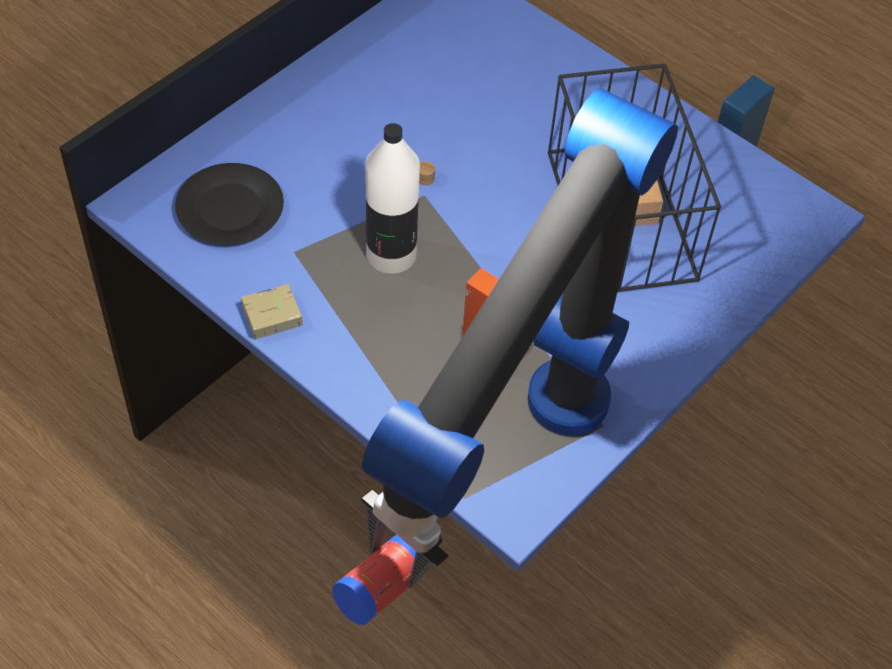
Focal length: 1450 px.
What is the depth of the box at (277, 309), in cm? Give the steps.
Real size ≈ 8.7 cm
Opposite edges: (246, 318), (297, 304)
Apparent size = √((297 − 246)² + (318 − 304)²) = 53 px
Distance = focal length × real size / apparent size = 1450 × 8.7 / 53 = 238.0 cm
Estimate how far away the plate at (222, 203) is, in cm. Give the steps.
Real size ≈ 19.0 cm
Opposite edges: (175, 203), (283, 203)
Apparent size = 283 − 175 = 108 px
Distance = focal length × real size / apparent size = 1450 × 19.0 / 108 = 255.1 cm
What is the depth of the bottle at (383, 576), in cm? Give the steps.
Real size ≈ 12.2 cm
Opposite edges: (341, 611), (414, 551)
Apparent size = √((414 − 341)² + (611 − 551)²) = 94 px
Distance = focal length × real size / apparent size = 1450 × 12.2 / 94 = 188.2 cm
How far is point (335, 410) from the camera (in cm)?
234.8
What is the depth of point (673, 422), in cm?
329.7
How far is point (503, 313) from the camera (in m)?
1.767
